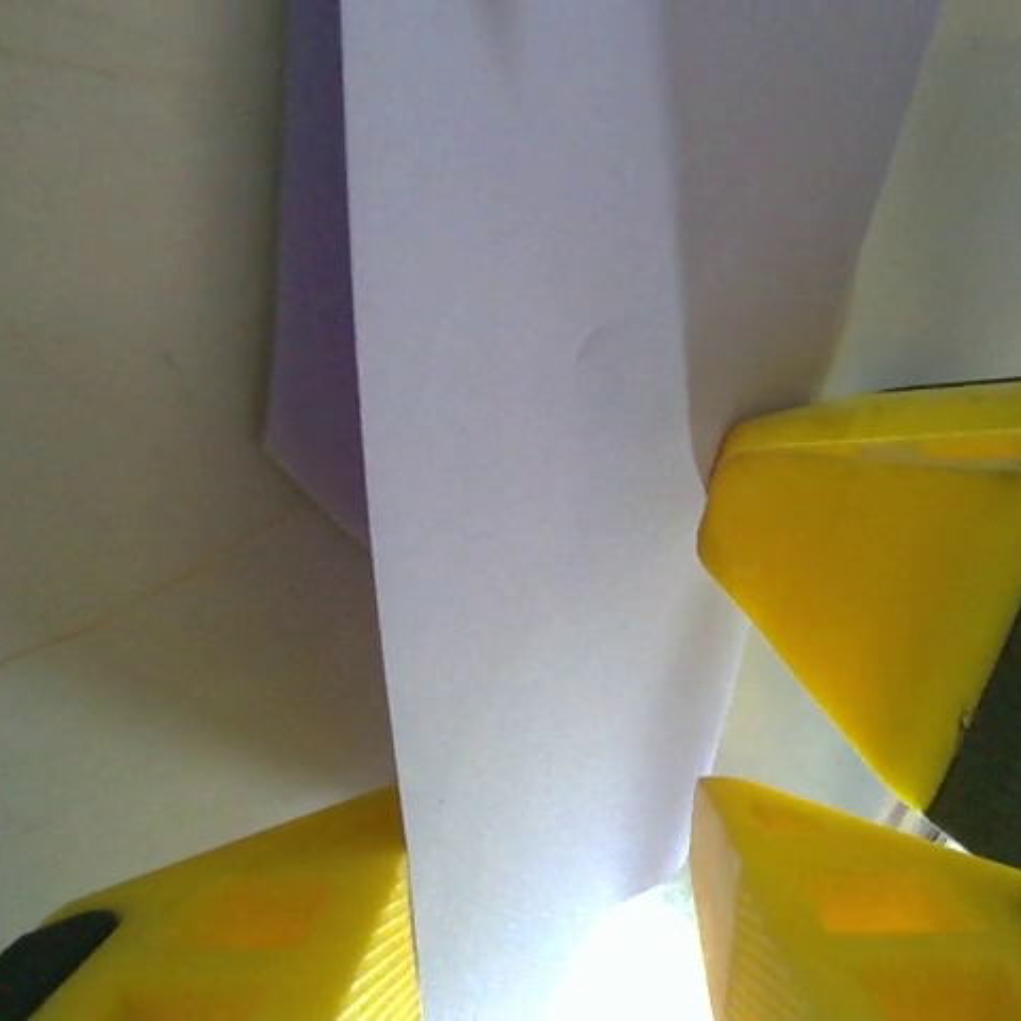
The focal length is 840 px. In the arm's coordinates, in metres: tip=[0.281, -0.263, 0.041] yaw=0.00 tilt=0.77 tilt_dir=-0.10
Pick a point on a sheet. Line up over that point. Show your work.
Sheet: at (534, 426)
Where the gripper would land: (445, 718)
Gap right in the picture: about 0.016 m
Gap up in the picture: about 0.036 m
Picture right, in the arm's axes = (cos(yaw), sin(yaw)) = (cos(0.00), sin(0.00)) = (1.000, 0.000)
Picture up, in the arm's axes = (-sin(yaw), cos(yaw)) = (0.000, 1.000)
Move = gap right * picture right + gap up * picture up = 0.016 * (1.000, 0.000) + 0.036 * (0.000, 1.000) = (0.016, 0.036) m
Goal = tip + move = (0.281, -0.263) + (0.016, 0.036) = (0.297, -0.227) m
Distance to move = sqrt(0.016^2 + 0.036^2) = 0.039 m
Lined up to begin with (within 0.02 m)? 0.039 >= 0.02, so no
